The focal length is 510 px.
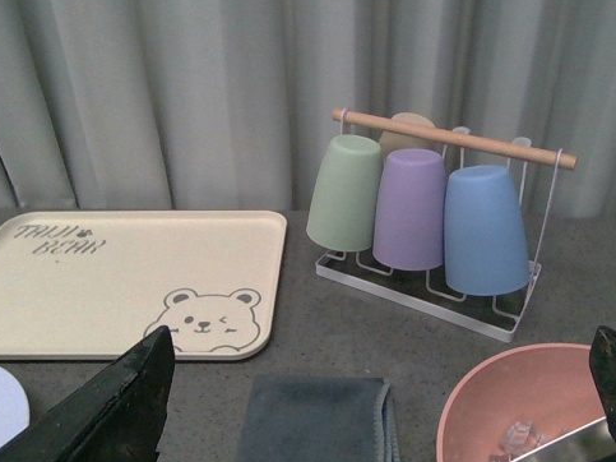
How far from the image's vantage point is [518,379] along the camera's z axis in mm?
345

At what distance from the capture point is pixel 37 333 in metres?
0.53

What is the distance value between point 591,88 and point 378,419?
511 millimetres

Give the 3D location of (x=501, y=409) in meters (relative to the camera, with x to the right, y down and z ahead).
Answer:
(0.136, 0.125, 0.349)

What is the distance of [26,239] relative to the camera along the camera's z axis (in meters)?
0.69

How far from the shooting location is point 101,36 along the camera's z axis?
1.990 ft

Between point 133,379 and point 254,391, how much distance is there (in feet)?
1.22

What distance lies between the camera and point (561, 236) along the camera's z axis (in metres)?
0.66

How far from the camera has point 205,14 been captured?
594 mm

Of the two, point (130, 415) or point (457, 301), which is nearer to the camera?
point (130, 415)

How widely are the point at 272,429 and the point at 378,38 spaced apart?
48.3 centimetres

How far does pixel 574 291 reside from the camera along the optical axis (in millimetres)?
557

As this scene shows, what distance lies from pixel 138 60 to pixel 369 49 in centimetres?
28.8

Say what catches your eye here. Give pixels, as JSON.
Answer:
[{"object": "wire rack", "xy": [416, 300]}]

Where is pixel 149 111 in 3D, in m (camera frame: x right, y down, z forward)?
(-0.207, -0.157, 0.674)

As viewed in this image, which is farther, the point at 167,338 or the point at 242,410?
the point at 242,410

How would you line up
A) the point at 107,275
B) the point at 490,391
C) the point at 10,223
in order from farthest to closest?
the point at 10,223 → the point at 107,275 → the point at 490,391

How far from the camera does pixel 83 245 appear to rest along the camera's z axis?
673 millimetres
